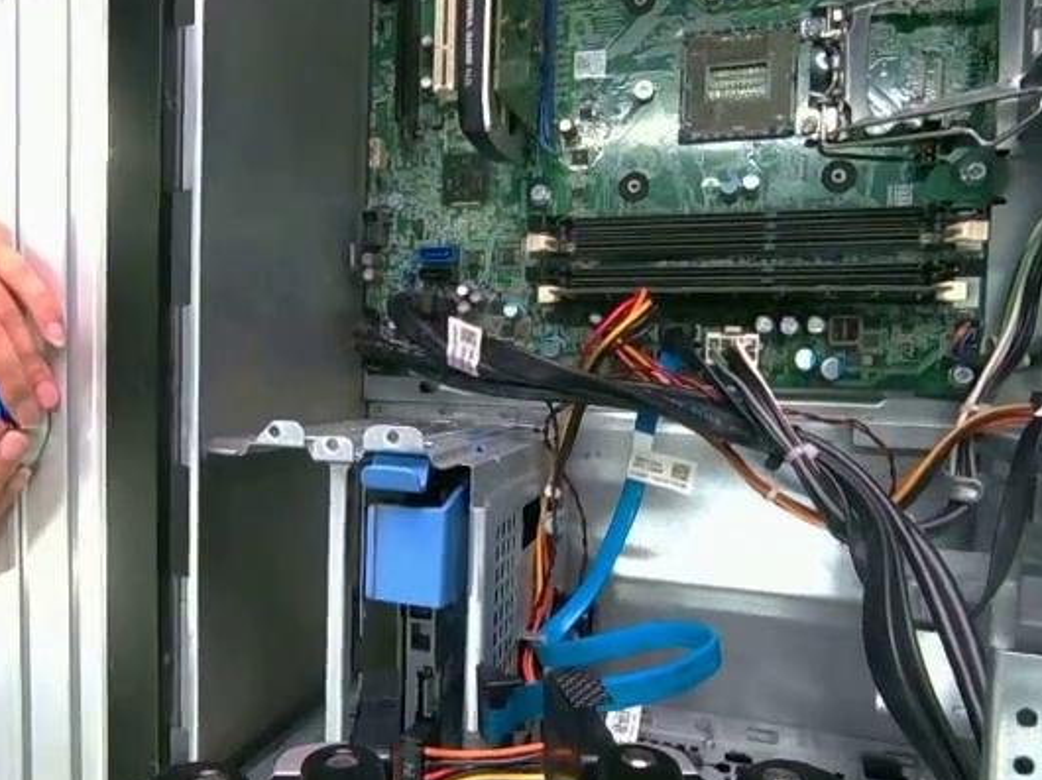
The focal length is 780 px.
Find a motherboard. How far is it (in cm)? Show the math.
Position in the image: (677, 112)
Edge pixels: (369, 146), (1002, 162)
Apparent size = sqrt((1002 - 369)^2 + (162 - 146)^2) = 633 px
Real size: about 24.4 cm
Depth = focal length * real size / apparent size = 780 * 24.4 / 633 = 30.1 cm
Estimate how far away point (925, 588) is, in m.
0.216
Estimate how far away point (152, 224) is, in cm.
21.1
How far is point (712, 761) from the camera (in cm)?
31.1
